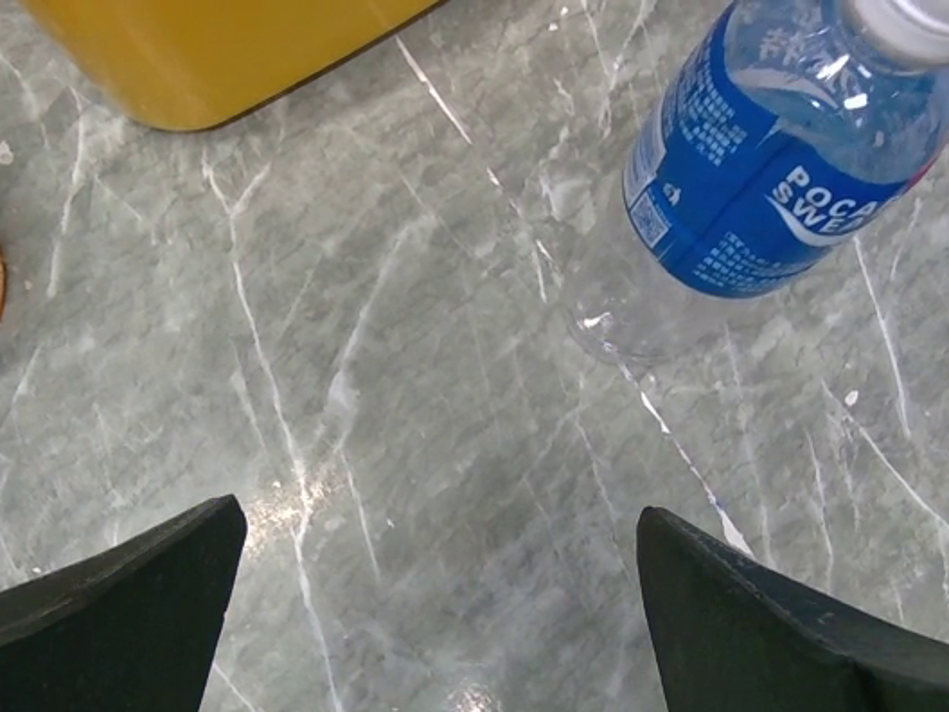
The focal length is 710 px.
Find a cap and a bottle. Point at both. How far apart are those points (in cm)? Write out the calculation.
Cap: pixel (924, 31), depth ≈ 13.6 cm
Bottle: pixel (813, 108), depth ≈ 15.2 cm
Offset across the image ≈ 1.6 cm
Depth offset = 15.2 - 13.6 = 1.6 cm
Total distance = √(offset across the image² + depth offset²) = √(1.6² + 1.6²) = 2.3 cm
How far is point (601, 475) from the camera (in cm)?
31.1
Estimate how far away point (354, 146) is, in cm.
32.1
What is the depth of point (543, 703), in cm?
29.5
